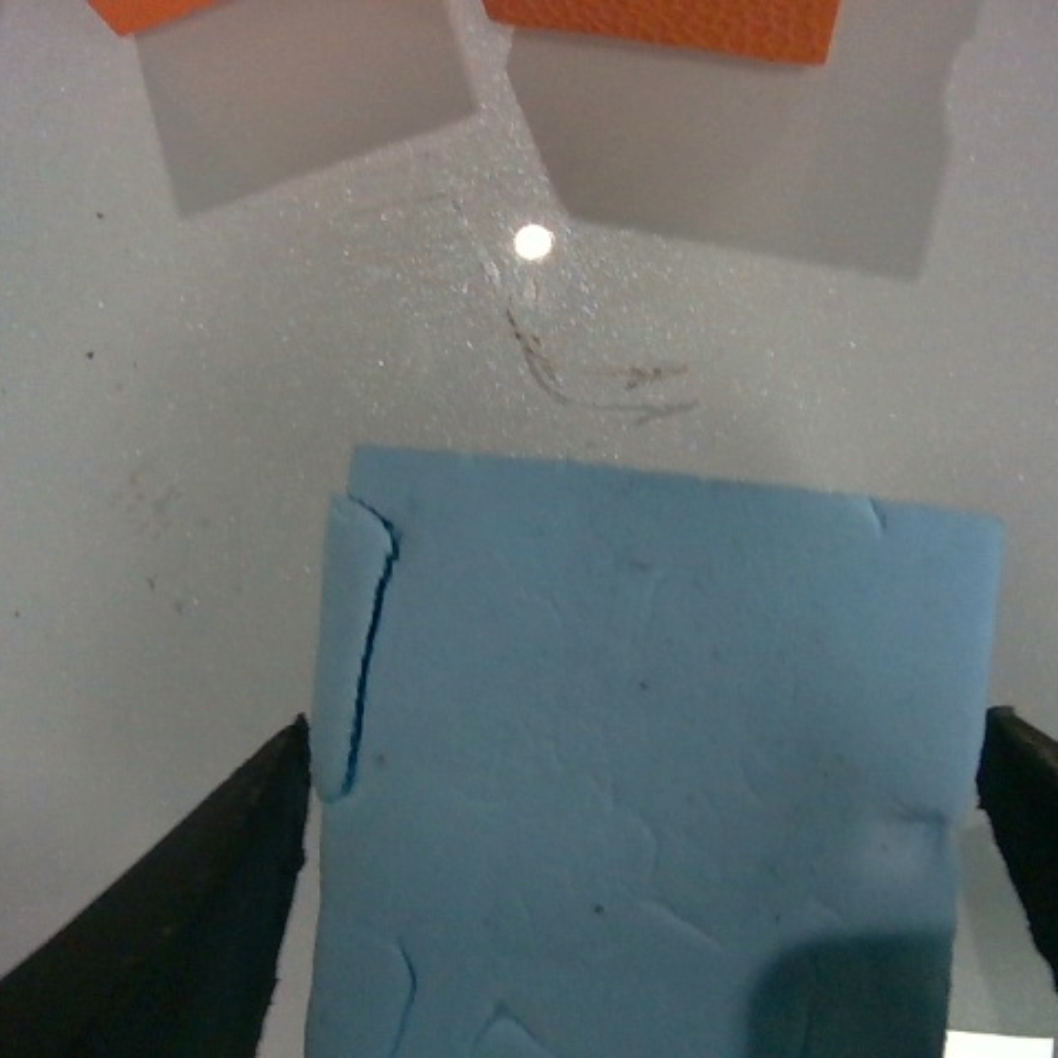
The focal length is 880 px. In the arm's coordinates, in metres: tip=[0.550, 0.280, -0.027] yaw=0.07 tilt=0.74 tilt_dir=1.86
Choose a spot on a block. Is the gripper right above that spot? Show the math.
Block: at (644, 770)
Spot straight below the gripper: (604, 736)
Error right in the image: about 0.006 m
Error up in the image: about -0.002 m
Image right, in the arm's axes = (cos(yaw), sin(yaw)) = (cos(0.07), sin(0.07)) = (0.998, 0.070)
Image up, in the arm's axes = (-sin(yaw), cos(yaw)) = (-0.070, 0.998)
Move = error right * image right + error up * image up = 0.006 * (0.998, 0.070) + (-0.002) * (-0.070, 0.998) = (0.006, -0.002) m
New position = tip + move = (0.550, 0.280) + (0.006, -0.002) = (0.556, 0.278) m
Distance to move = sqrt(0.006^2 + (-0.002)^2) = 0.006 m
Lined up (within 0.02 m)? 0.006 < 0.02, so yes
